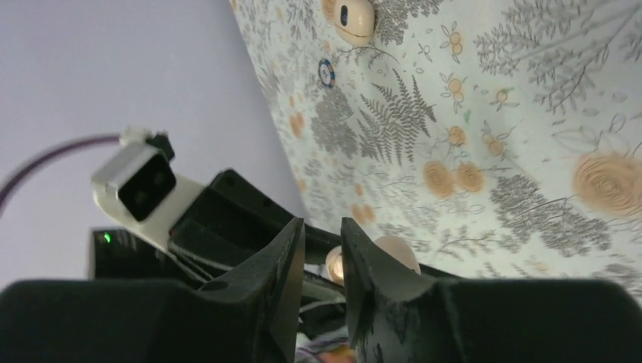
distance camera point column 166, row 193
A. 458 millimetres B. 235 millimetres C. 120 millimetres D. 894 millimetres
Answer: B
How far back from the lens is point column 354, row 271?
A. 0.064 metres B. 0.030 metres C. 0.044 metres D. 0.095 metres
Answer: D
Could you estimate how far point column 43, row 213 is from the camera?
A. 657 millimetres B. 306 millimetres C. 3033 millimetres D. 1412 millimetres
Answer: A
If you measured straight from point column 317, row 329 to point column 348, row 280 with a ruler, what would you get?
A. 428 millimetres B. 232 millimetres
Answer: A
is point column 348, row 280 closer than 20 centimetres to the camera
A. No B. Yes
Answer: B
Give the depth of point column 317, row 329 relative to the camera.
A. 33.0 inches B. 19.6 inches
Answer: B
